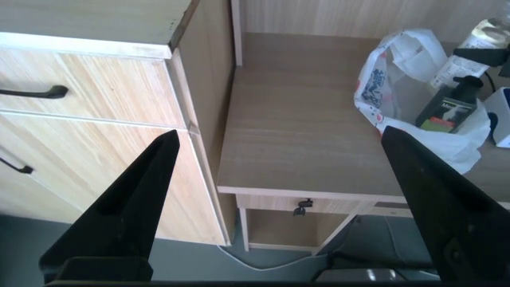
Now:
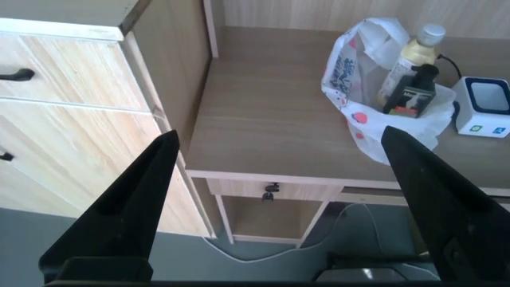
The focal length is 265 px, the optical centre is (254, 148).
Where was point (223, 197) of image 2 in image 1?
[248, 210]
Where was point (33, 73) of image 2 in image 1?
[66, 90]
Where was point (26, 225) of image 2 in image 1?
[37, 232]
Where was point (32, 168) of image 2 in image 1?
[50, 180]
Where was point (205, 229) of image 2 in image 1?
[222, 238]
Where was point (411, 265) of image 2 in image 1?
[426, 272]
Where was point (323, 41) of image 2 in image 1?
[347, 48]
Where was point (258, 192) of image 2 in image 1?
[288, 206]
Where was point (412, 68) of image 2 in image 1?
[454, 79]
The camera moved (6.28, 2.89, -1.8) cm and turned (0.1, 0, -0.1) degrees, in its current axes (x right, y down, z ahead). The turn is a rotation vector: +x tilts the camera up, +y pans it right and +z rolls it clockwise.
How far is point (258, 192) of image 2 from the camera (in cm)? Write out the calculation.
Same point in image 1: (288, 206)
Lens distortion: small
With the camera's turn undone = (288, 206) rotated by (-0.1, 0, 0.1) degrees = (288, 207)
Shift in x = 288 - 258 = 30 px
Pixels from centre = 288 - 254 = 34 px
Depth = (focal length * move right - pixels from centre * move ahead) / shift = (265 * 6.28 - 34 * (-1.8)) / 30 = (1664.2 - (-61.2)) / 30 = 1725.4 / 30 = 57.5 cm
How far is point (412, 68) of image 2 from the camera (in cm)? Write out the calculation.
Same point in image 1: (454, 79)
Lens distortion: small
With the camera's turn undone = (454, 79) rotated by (-0.1, 0, 0.1) degrees = (454, 80)
Shift in x = 454 - 412 = 42 px
Pixels from centre = 454 - 254 = 200 px
Depth = (focal length * move right - pixels from centre * move ahead) / shift = (265 * 6.28 - 200 * (-1.8)) / 42 = (1664.2 - (-360)) / 42 = 2024.2 / 42 = 48.2 cm
